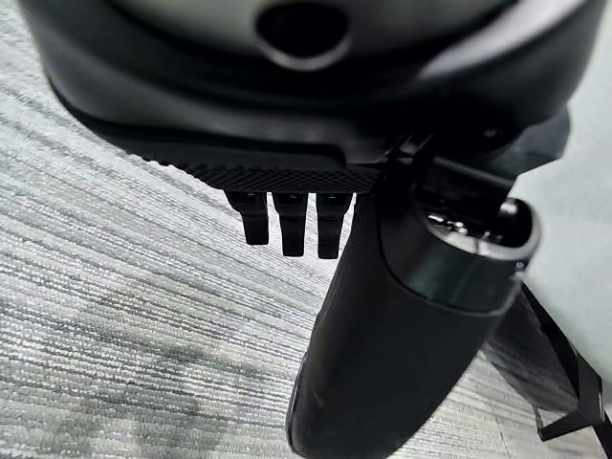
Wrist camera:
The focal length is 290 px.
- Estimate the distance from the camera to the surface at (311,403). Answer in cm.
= 8.0
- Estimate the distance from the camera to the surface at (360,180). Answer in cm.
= 7.1
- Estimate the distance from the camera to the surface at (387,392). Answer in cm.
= 6.9
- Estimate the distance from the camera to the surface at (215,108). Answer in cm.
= 5.2
